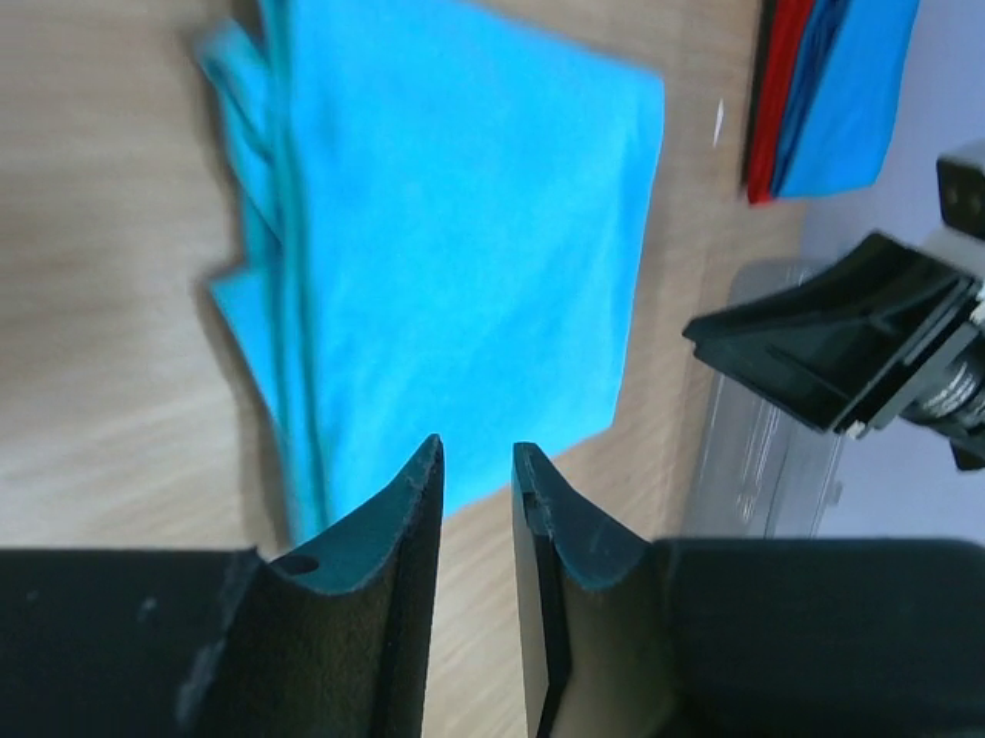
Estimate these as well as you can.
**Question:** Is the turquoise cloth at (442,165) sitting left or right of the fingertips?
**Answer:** left

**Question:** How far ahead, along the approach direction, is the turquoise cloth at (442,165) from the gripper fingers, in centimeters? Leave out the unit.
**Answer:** 11.3

